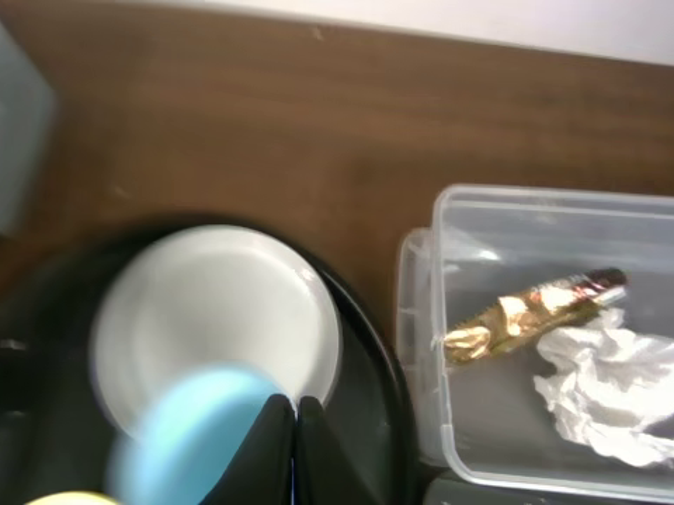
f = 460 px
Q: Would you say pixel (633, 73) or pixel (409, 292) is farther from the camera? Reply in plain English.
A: Pixel (633, 73) is further away.
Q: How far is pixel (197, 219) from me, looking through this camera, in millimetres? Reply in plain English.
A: About 385 mm from the camera.
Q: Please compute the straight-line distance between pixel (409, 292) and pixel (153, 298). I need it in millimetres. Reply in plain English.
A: About 212 mm, straight-line.
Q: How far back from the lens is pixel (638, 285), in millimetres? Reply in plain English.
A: It's about 415 mm away.
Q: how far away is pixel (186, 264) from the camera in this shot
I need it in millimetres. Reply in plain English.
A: Its depth is about 375 mm.
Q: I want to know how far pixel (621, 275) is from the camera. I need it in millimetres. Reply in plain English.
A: Pixel (621, 275) sits about 375 mm away.
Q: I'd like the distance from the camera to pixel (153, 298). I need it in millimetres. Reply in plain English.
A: Approximately 362 mm.
